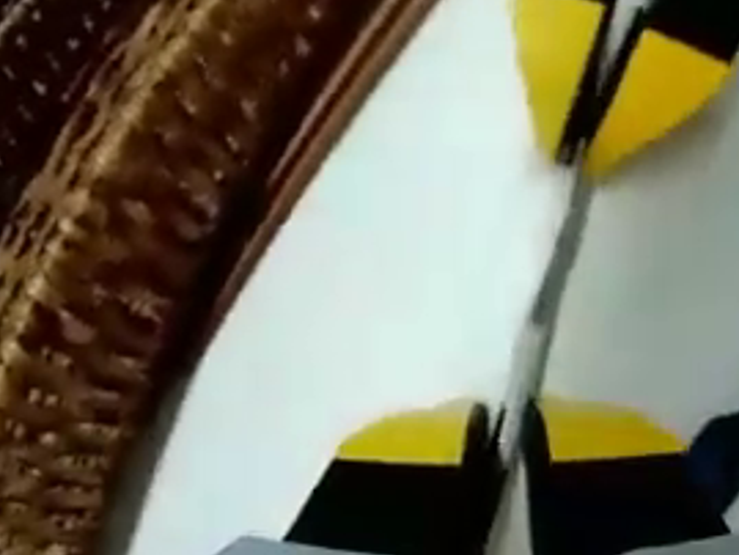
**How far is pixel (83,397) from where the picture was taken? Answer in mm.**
124 millimeters

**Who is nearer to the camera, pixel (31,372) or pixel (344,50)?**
Pixel (31,372)

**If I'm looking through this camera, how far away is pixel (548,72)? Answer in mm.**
120 millimeters

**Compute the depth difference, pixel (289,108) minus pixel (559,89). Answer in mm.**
38 millimeters

